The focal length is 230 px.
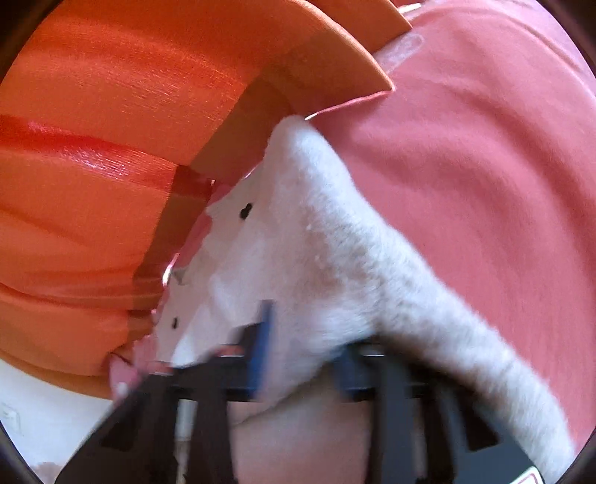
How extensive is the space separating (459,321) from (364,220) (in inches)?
2.43

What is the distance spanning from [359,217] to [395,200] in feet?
0.124

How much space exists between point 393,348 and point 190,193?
1.157 feet

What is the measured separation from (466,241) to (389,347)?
62mm

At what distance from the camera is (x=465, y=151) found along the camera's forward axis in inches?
3.67

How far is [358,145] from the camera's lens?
0.507 feet

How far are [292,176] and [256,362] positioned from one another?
11.0 centimetres

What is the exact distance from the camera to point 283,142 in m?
0.157

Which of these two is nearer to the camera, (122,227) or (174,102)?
(174,102)

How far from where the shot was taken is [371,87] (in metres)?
0.153

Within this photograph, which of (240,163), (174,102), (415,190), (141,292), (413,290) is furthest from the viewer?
(141,292)

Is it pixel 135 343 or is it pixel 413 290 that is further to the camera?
pixel 135 343

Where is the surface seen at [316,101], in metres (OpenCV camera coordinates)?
(0.017, -0.143, 0.191)

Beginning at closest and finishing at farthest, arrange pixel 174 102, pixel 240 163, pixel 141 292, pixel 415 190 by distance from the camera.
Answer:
1. pixel 415 190
2. pixel 174 102
3. pixel 240 163
4. pixel 141 292

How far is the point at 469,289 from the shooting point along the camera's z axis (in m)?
0.082

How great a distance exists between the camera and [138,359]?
0.432m

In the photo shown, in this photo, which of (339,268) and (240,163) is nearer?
(339,268)

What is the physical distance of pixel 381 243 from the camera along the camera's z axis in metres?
0.095

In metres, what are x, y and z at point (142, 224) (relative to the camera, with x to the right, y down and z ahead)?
(-0.249, -0.037, 0.306)

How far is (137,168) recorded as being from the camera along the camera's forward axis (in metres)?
0.244

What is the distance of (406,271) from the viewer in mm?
86

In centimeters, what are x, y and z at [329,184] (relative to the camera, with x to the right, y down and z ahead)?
(1.7, -3.4, 12.2)

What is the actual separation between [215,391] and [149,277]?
0.427m
